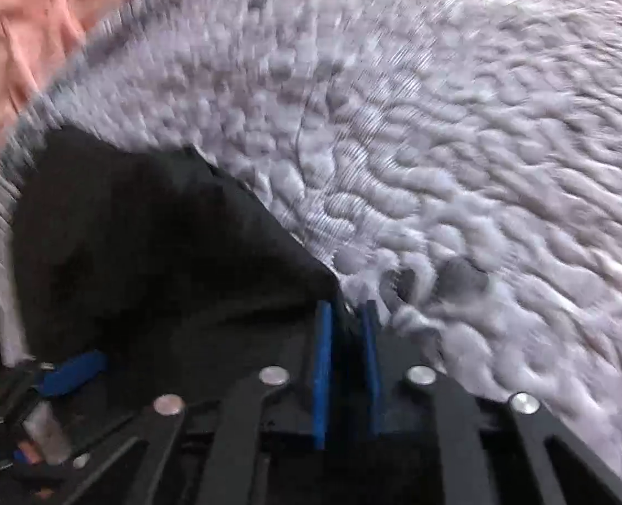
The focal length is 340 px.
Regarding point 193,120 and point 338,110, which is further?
point 193,120

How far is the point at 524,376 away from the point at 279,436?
11.0 centimetres

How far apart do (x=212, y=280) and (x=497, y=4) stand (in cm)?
29.8

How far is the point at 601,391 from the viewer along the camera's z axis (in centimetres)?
9.8

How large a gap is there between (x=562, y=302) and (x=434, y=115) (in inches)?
4.88

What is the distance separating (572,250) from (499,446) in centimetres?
11.2

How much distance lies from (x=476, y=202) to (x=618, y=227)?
0.080 m

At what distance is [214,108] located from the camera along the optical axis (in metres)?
0.247

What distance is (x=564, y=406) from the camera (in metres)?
0.104

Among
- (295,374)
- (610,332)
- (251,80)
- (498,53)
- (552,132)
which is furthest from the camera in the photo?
(251,80)

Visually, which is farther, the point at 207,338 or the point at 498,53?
the point at 498,53

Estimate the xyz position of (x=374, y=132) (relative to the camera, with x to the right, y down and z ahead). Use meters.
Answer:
(0.036, -0.069, 0.184)

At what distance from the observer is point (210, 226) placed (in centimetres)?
15.1

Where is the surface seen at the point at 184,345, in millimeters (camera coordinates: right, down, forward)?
(-60, 44, 147)

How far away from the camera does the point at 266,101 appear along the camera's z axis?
0.226 metres

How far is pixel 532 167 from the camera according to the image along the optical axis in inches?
5.64

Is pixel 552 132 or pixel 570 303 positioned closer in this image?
pixel 570 303

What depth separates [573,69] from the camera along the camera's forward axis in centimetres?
15.0

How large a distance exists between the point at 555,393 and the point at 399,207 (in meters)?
0.117

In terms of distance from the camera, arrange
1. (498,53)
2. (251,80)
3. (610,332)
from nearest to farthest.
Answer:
(610,332)
(498,53)
(251,80)

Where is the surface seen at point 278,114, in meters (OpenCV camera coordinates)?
(-0.024, -0.094, 0.217)

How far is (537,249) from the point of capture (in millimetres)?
131

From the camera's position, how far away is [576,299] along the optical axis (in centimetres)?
11.6
